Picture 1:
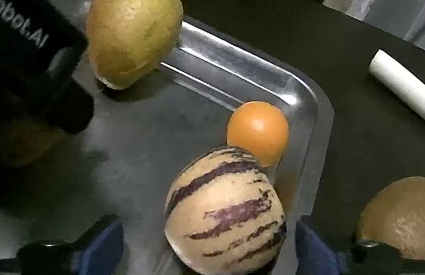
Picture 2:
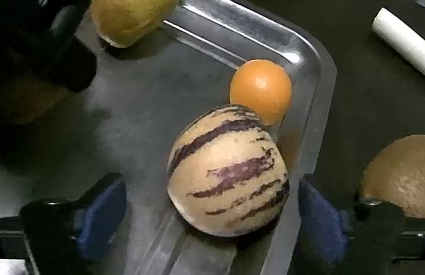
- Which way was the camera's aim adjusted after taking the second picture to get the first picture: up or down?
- Up
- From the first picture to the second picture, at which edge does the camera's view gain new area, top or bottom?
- Bottom
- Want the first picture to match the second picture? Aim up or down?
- Down
